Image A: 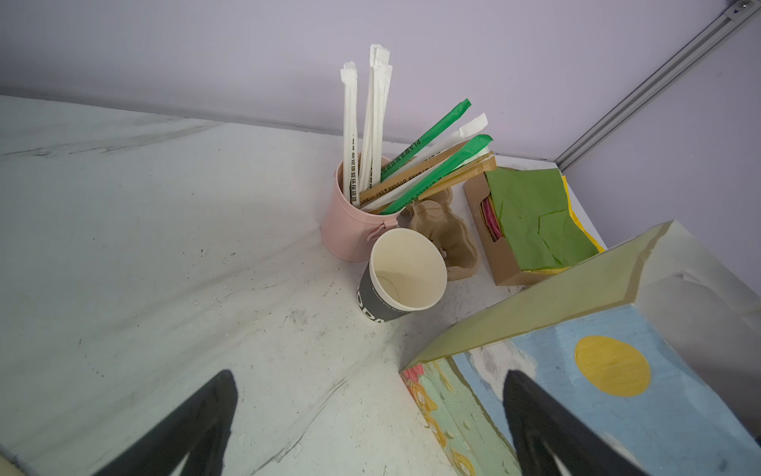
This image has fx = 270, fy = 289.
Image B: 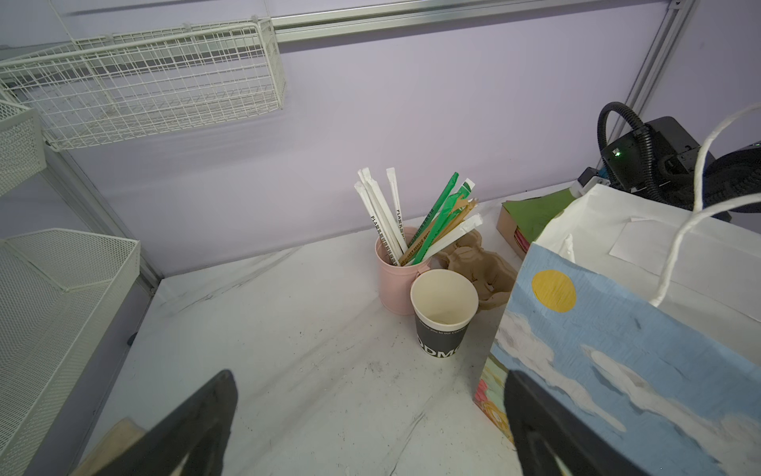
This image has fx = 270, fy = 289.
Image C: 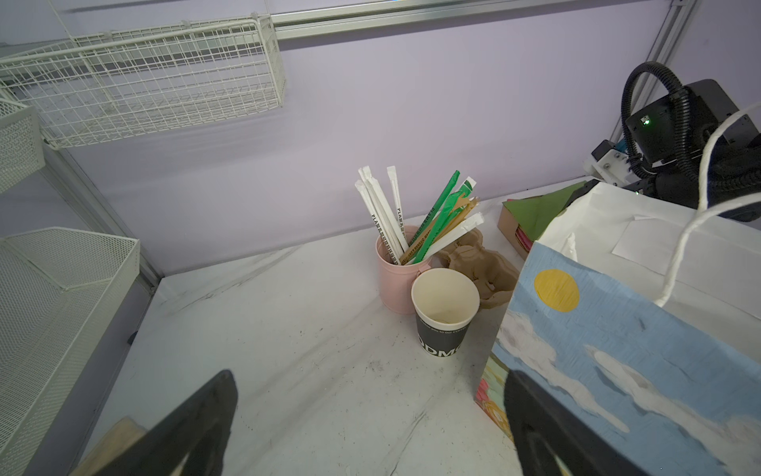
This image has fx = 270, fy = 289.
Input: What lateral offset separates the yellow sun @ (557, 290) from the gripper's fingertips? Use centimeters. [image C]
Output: Right by 13.4 cm
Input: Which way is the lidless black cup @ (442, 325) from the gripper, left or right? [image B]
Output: Right
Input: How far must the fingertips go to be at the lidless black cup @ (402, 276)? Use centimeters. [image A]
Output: 27.1 cm
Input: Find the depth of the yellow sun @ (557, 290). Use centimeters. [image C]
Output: 19.1 cm
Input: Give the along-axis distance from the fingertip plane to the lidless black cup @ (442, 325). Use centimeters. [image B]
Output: 18.7 cm
